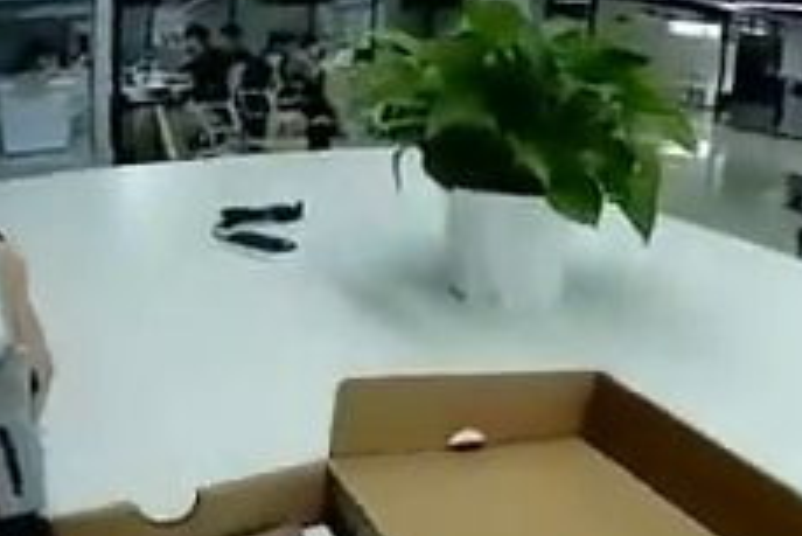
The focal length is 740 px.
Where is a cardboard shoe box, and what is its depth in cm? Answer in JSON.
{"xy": [541, 523], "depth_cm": 31.0}
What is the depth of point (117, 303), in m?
0.73
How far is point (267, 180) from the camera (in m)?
1.42
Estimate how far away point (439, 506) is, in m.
0.31
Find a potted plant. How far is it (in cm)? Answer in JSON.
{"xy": [541, 124], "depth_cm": 71.1}
